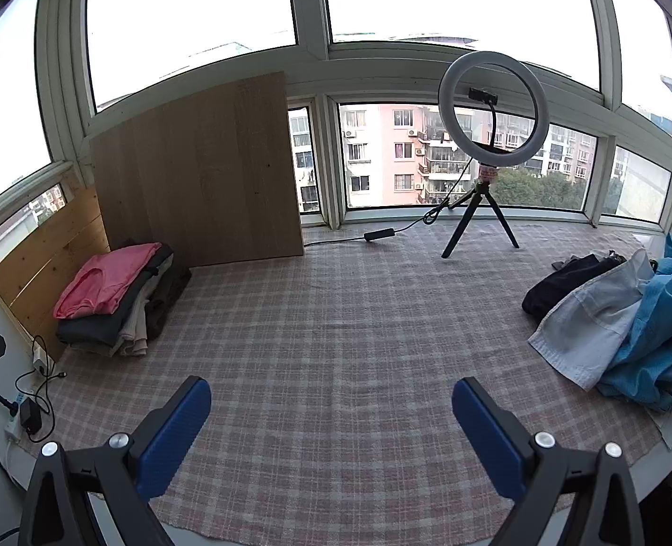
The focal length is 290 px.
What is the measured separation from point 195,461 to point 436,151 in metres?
0.871

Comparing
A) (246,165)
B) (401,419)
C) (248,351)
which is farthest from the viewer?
(246,165)

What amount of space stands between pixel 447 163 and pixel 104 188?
0.977 m

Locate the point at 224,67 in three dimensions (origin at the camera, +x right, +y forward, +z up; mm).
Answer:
(-254, 514, 482)

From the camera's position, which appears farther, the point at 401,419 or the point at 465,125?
the point at 465,125

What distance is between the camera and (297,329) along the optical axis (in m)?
0.493

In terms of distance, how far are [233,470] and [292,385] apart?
0.510 ft

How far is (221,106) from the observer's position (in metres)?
0.541

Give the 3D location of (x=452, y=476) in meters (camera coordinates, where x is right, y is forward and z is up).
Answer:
(0.143, 0.265, -0.241)

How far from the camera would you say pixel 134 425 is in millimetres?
333

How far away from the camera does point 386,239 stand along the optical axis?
71.7 centimetres

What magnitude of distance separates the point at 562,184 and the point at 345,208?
77.2 cm

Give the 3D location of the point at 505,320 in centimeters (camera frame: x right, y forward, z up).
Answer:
(31.1, 46.2, -8.3)

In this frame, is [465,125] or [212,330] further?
[465,125]

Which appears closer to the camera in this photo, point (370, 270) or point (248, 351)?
point (248, 351)

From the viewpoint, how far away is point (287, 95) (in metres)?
0.569

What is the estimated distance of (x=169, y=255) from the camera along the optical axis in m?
0.571

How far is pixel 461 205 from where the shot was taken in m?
0.810

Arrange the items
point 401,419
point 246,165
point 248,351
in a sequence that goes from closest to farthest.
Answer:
point 401,419
point 248,351
point 246,165

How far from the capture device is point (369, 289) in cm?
56.6

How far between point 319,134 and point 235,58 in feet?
0.942

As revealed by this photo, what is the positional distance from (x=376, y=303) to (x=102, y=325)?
0.512m

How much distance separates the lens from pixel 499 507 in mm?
216
